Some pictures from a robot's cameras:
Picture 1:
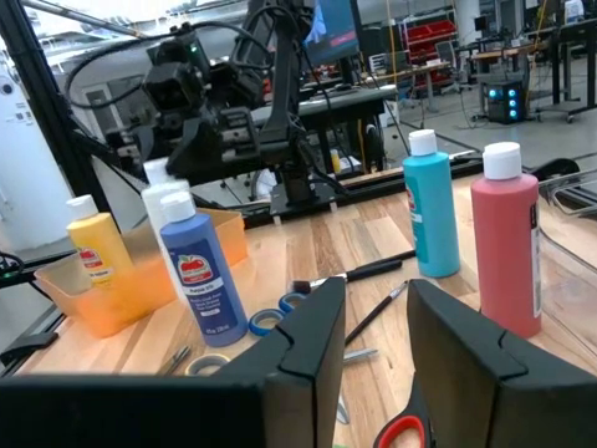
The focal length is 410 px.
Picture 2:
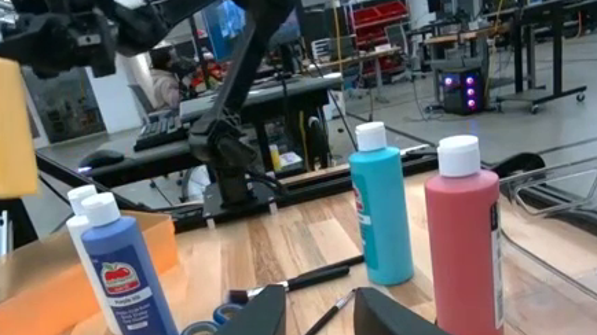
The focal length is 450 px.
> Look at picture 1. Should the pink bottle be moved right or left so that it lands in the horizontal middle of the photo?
left
